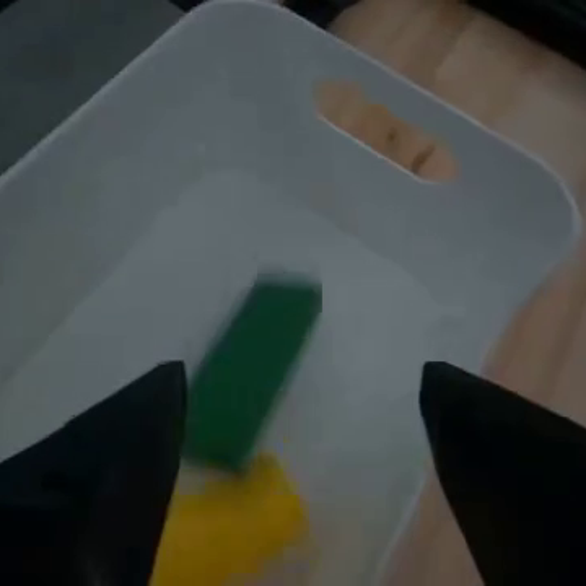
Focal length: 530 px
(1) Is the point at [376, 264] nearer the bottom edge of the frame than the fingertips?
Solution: No.
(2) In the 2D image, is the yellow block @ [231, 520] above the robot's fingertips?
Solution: No.
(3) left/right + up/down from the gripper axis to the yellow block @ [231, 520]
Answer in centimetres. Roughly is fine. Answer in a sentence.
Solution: Aligning the claw with the yellow block @ [231, 520] in the gripper frame takes 2 cm to the left and 6 cm down.
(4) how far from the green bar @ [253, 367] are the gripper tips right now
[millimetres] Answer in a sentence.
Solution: The green bar @ [253, 367] is located 74 mm from the end effector's fingertips.
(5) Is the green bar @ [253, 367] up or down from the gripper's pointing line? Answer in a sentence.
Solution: In the tool frame, pointing straight at the green bar @ [253, 367] requires the gripper to move down.
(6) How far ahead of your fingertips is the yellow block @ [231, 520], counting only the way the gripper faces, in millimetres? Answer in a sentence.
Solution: Along the tool axis, the yellow block @ [231, 520] sits beyond the tool tip by 30 mm.
